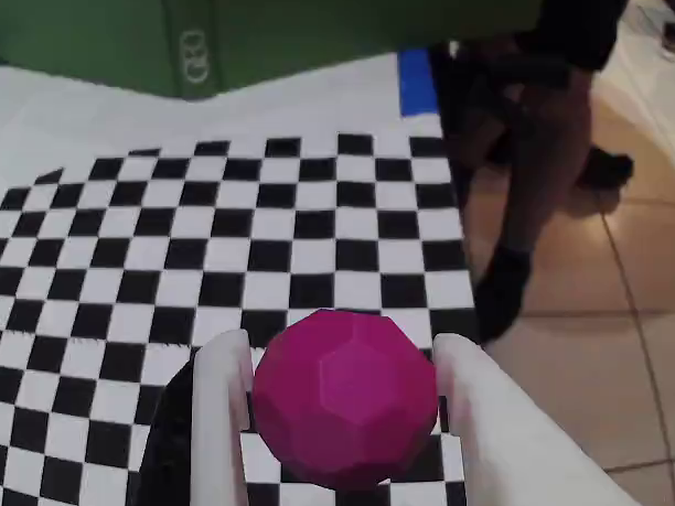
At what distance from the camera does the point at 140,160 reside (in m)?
0.32

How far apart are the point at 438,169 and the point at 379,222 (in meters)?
0.05

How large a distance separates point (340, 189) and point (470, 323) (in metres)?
0.10

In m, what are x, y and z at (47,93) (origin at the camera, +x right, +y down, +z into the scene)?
(-0.214, -0.115, 0.375)

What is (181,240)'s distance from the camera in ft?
0.93

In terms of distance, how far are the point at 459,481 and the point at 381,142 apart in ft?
0.64

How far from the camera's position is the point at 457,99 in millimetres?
467

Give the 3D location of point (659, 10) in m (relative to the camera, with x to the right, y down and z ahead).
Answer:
(1.573, -1.216, 2.390)

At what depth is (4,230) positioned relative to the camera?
11.30 inches

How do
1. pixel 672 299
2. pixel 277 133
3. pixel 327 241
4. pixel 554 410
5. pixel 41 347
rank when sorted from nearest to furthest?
1. pixel 41 347
2. pixel 327 241
3. pixel 277 133
4. pixel 554 410
5. pixel 672 299

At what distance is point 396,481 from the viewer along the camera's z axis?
0.21m

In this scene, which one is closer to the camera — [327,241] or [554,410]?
[327,241]

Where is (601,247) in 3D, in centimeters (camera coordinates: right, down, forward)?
(62.0, -1.3, 131.8)

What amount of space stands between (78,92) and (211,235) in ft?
0.60

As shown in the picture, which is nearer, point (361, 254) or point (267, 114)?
point (361, 254)

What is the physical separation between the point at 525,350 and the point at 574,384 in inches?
4.88

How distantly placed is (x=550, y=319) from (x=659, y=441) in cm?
36.2

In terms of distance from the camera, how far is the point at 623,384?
42.53 inches

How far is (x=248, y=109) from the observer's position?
1.162 feet

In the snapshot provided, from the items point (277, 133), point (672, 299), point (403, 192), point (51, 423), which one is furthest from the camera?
point (672, 299)

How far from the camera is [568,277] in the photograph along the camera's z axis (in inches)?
49.54

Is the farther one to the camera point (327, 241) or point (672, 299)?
point (672, 299)

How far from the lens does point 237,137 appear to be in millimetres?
337
